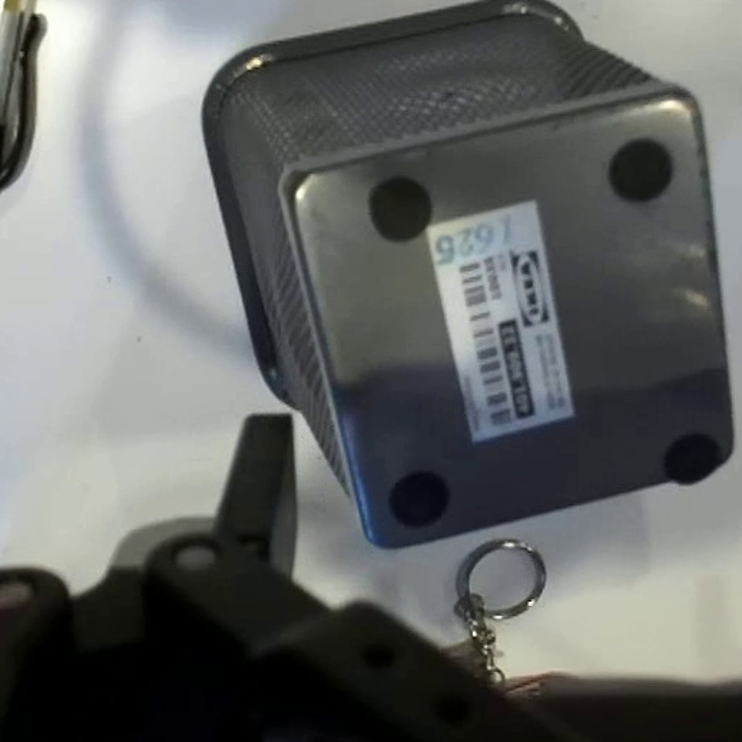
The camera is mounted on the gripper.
What's the biggest dimension of the printed label? 4 cm.
Looking at the picture, what's the actual width of the printed label? Best guess: 2 cm.
For this photo, is the black pen or the printed label closer to the camera? That would be the printed label.
